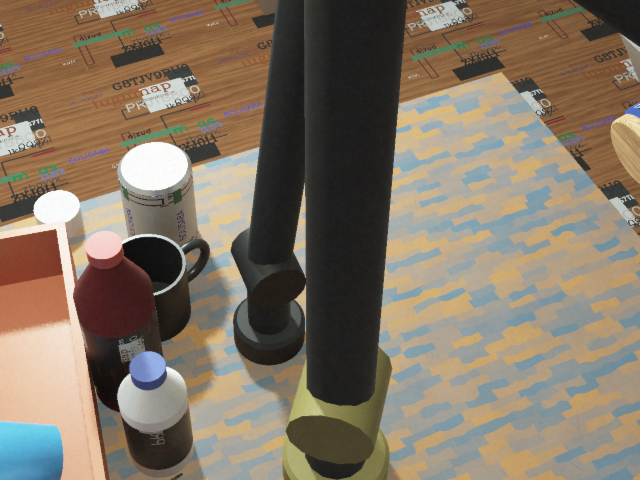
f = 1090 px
Tell me the distance from the camera to the bottle located at (114, 314). I need it in millimetres. Answer in a sentence. Answer: The camera is 917 mm from the bottle located at (114, 314).
Please verify whether the lens is less than 700 mm from the cap located at (59, 210). Return a boolean. Answer: False
Find the distance between the can located at (158, 192) and the camera. I need it in millimetres. Answer in a sentence. Answer: The depth is 1067 mm.
